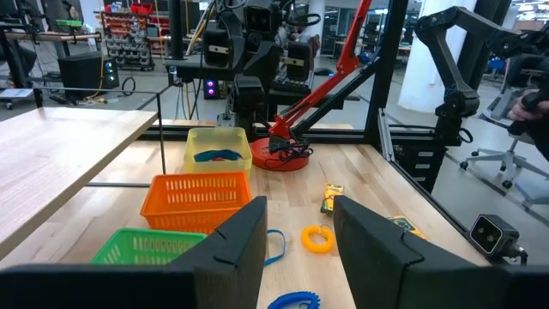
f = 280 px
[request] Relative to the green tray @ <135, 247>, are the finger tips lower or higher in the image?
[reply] higher
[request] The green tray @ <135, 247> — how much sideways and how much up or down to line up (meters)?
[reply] left: 0.185 m, down: 0.166 m
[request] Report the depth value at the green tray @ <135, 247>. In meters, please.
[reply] 0.340 m
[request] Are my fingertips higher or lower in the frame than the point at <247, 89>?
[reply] lower
